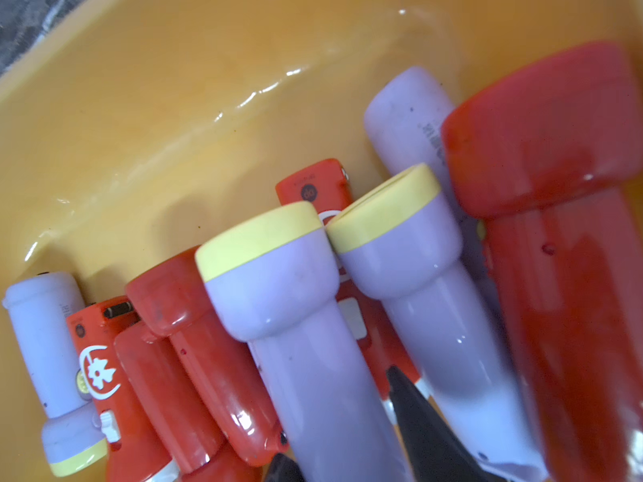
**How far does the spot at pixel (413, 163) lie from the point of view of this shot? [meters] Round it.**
~0.10 m

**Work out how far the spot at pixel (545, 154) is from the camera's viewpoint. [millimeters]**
~69 mm

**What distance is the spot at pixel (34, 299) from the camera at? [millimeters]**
~146 mm

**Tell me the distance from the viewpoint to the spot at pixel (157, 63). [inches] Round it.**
~4 in

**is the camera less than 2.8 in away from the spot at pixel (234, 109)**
no

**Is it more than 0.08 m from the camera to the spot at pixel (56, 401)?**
yes

